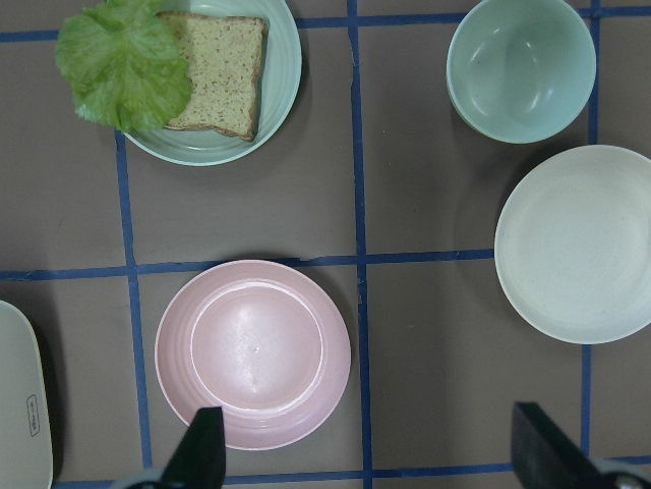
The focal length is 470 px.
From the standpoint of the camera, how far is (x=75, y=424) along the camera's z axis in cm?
51.8

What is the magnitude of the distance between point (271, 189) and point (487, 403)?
0.331 meters

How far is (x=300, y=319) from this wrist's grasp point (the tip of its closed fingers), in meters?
0.348

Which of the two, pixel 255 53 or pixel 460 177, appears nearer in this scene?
pixel 255 53

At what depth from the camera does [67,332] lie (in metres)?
0.507

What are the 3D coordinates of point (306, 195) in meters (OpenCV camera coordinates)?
(-0.023, -0.054, 0.494)

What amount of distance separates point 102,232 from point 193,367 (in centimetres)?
17.2

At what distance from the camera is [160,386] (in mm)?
516

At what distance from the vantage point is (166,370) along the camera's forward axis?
499 mm

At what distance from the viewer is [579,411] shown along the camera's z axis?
1.705ft

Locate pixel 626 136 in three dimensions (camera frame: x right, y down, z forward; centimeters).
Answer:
(31.0, -11.5, 48.9)

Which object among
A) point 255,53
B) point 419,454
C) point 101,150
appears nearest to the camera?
point 255,53

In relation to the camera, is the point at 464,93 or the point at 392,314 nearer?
the point at 464,93

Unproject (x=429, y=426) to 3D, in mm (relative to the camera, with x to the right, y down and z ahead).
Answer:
(112, 198, 521)

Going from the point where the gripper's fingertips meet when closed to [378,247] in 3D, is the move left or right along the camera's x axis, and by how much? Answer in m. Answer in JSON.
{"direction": "right", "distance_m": 0.041}

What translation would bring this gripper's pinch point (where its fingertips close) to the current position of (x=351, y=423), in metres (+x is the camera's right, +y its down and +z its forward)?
(0.013, 0.138, 0.360)

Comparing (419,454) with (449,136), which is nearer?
(449,136)

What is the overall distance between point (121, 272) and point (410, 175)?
1.055 feet

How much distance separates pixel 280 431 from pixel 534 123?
40.9 cm

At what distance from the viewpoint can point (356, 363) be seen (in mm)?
514

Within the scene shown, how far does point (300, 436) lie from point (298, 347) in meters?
0.092

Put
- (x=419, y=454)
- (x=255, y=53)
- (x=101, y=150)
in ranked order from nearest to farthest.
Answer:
(x=255, y=53) → (x=101, y=150) → (x=419, y=454)

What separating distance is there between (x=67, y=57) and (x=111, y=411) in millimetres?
363

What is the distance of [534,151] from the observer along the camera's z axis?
490mm

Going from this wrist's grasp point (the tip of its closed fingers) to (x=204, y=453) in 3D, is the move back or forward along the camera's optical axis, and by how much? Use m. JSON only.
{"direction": "back", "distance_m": 0.034}

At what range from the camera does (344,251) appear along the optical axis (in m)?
0.500

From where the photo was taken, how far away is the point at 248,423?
51.2 cm
